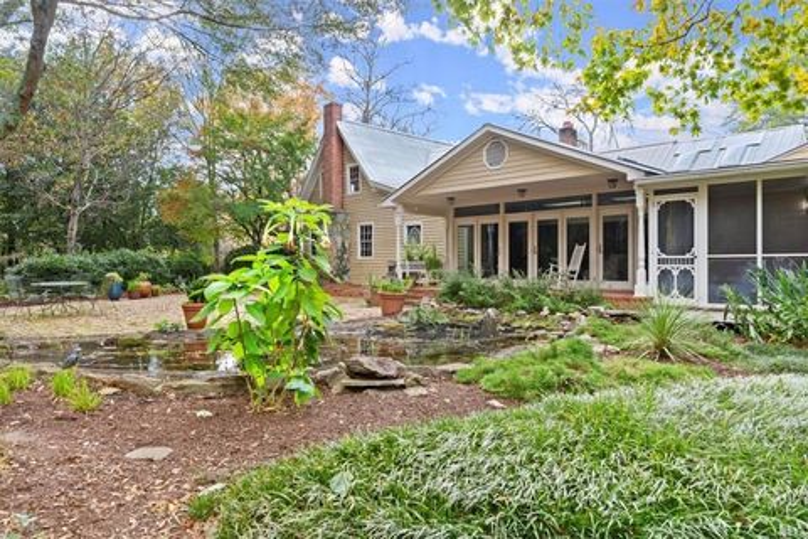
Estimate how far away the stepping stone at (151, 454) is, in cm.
318.2
